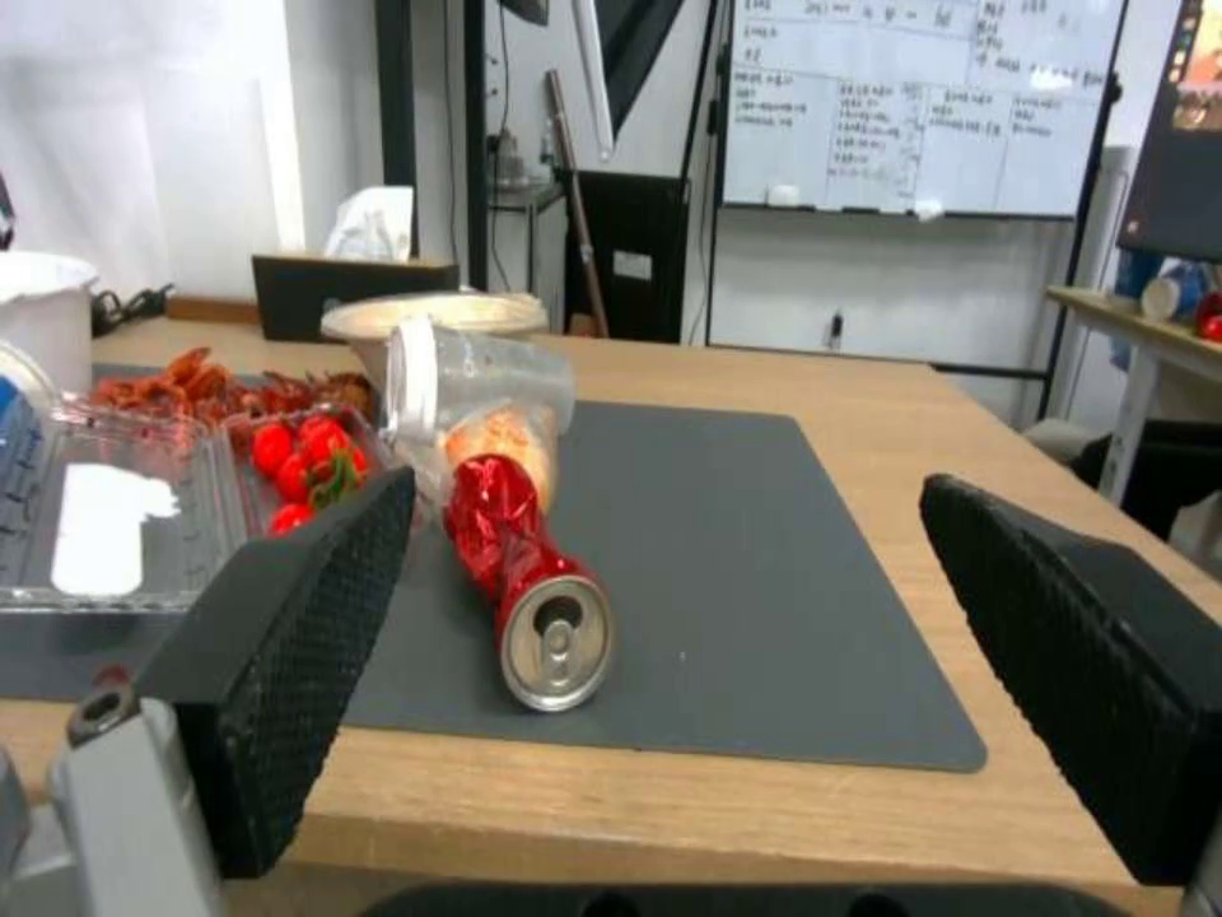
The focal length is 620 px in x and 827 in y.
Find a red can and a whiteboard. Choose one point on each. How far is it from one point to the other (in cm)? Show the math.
Red can: at (554, 625), depth ≈ 28.1 cm
Whiteboard: at (892, 106), depth ≈ 237.6 cm
Gap in the image plane ≈ 154.8 cm
Depth gap = 237.6 - 28.1 = 209.5 cm
Distance = √(gap in the image plane² + depth gap²) = √(154.8² + 209.5²) = 260.5 cm
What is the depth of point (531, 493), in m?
0.370
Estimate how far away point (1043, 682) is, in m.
0.090
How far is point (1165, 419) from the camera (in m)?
1.195
